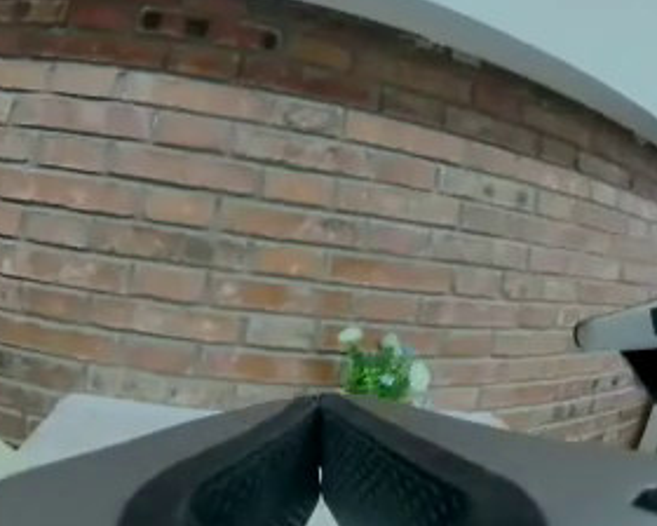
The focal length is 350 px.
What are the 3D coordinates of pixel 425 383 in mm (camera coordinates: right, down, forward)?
(135, 168, 476)

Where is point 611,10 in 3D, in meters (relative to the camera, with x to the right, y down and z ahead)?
(0.597, -0.504, 0.519)

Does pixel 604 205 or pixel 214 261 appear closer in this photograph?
pixel 214 261

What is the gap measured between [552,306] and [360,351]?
479 mm

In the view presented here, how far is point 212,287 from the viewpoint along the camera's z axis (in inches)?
21.18

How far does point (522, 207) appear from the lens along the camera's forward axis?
674mm

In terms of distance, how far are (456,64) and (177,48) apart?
0.503m

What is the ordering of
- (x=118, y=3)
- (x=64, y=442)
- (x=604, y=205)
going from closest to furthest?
(x=64, y=442), (x=118, y=3), (x=604, y=205)

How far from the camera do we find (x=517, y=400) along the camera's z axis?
2.423ft

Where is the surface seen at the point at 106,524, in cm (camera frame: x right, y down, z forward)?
(-3.7, 4.6, 4.8)

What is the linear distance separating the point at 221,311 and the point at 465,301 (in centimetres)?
44.7

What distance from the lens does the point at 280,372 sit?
58.3 centimetres

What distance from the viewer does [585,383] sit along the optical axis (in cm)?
80.6

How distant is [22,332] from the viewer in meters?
0.463

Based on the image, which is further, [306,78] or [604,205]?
[604,205]

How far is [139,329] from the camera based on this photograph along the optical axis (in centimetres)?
51.5

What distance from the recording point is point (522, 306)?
70.5 centimetres

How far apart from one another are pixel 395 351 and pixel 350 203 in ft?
0.814

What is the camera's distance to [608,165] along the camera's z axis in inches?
29.06

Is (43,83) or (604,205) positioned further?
(604,205)

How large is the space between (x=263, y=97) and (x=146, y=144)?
0.199 metres

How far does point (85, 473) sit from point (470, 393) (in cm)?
75.6

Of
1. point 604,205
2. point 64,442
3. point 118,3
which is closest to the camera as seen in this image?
point 64,442
